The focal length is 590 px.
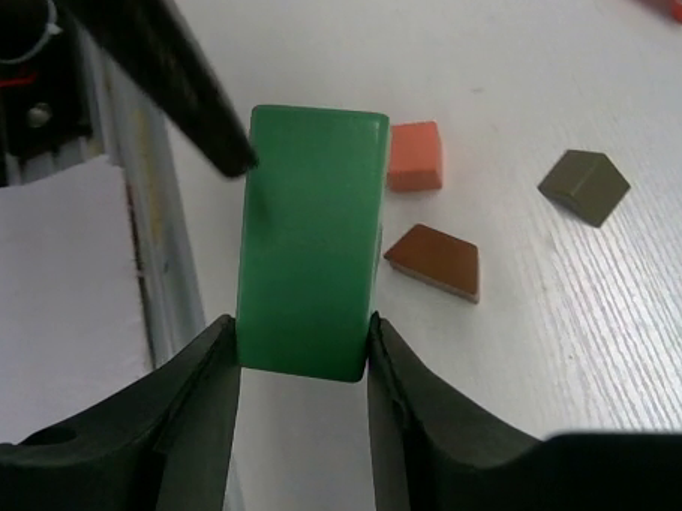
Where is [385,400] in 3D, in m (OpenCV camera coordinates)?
(0.008, 0.025, 0.100)

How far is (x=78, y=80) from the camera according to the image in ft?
1.434

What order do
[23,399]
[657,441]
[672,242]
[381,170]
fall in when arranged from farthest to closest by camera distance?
[23,399]
[672,242]
[381,170]
[657,441]

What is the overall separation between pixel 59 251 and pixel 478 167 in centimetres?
29.2

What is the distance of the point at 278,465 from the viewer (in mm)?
333

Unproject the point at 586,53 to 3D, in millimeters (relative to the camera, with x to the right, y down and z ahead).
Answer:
(142, -117, 342)

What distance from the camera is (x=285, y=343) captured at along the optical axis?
0.430ft

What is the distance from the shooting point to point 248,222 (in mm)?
131

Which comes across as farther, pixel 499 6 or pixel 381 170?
pixel 499 6

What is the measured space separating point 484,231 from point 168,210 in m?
0.209

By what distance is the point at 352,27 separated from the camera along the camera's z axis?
39.0cm

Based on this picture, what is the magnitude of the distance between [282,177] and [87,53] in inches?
15.46

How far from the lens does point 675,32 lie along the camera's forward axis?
1.087ft

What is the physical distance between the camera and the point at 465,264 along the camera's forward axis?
0.990 ft

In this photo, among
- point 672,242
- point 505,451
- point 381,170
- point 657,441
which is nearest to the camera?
point 657,441

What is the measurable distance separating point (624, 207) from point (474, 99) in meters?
0.106

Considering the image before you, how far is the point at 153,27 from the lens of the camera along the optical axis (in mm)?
68

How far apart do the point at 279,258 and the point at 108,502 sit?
79mm

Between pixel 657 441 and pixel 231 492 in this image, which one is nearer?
pixel 657 441

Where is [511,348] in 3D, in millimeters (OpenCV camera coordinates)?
(91, 50, 314)

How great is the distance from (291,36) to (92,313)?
23.1cm

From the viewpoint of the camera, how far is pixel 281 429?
338mm

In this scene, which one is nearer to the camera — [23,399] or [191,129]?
[191,129]
